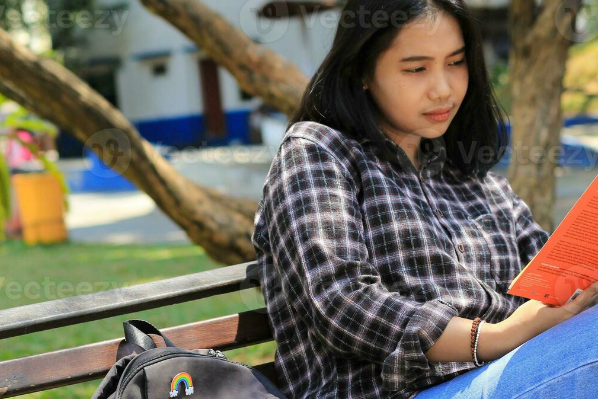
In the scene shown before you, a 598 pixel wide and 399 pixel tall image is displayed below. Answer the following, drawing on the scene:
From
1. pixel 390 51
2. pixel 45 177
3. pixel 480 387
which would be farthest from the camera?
pixel 45 177

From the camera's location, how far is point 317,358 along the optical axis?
6.45 ft

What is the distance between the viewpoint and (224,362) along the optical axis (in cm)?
179

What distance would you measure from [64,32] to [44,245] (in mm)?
12649

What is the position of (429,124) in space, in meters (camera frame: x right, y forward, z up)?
(0.32, 2.16, 0.18)

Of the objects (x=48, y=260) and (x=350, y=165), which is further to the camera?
(x=48, y=260)

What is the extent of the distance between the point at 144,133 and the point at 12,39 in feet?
63.0

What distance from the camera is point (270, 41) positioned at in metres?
21.1

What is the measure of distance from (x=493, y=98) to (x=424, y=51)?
1.39ft

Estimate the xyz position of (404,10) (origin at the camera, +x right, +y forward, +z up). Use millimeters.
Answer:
(249, 2077, 444)

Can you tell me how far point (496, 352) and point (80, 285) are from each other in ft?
17.3

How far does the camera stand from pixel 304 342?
6.60 feet

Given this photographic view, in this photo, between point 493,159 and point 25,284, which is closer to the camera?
point 493,159

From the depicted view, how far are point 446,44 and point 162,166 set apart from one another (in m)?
1.96

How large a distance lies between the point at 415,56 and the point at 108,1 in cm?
2195

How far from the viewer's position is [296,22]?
67.5ft

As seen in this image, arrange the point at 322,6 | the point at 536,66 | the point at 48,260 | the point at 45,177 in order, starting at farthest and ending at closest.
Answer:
the point at 322,6 → the point at 45,177 → the point at 48,260 → the point at 536,66

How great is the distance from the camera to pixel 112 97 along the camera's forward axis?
916 inches

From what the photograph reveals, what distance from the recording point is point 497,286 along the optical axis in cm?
217

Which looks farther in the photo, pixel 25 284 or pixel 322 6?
pixel 322 6

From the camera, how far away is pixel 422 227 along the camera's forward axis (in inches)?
79.3

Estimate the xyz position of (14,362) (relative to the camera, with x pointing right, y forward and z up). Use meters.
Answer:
(-0.60, 1.89, -0.34)

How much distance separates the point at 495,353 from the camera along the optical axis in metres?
1.85
